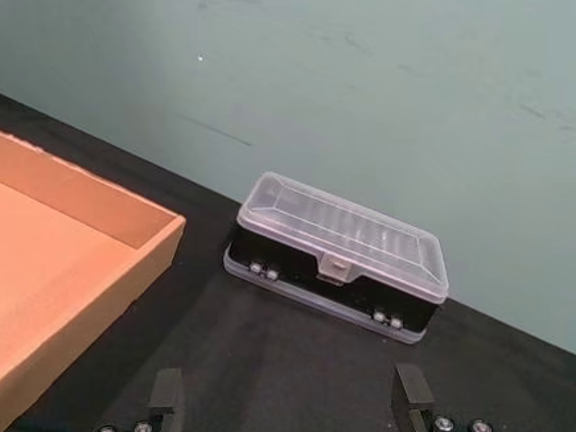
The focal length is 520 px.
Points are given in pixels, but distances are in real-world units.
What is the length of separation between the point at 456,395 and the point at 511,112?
0.398 m

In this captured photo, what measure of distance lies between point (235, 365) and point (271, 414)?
0.036 metres

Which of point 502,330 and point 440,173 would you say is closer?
point 502,330

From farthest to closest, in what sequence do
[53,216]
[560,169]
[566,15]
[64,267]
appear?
[560,169] → [566,15] → [53,216] → [64,267]

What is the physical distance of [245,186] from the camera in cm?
77.1

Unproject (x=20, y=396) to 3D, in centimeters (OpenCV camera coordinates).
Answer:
(-11.6, 7.9, 21.7)

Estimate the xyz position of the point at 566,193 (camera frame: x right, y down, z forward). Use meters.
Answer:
(0.335, -0.027, 0.652)

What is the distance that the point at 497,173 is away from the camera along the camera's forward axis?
665 millimetres

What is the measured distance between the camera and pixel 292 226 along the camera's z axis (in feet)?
1.209

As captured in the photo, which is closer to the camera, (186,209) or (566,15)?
(186,209)

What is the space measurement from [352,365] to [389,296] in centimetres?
5.7

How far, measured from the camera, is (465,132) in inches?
25.84

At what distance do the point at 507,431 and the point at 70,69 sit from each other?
737 mm

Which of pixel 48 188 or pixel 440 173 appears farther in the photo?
pixel 440 173

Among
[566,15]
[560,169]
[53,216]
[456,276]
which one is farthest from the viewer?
[456,276]

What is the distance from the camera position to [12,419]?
0.717ft

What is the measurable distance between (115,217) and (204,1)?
434mm

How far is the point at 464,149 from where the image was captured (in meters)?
0.664

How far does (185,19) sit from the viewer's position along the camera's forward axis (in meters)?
0.698

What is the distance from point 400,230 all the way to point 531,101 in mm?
313

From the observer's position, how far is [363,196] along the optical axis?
72.6cm

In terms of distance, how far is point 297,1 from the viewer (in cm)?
65.1

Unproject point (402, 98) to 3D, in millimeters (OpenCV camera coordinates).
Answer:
(142, -148, 662)
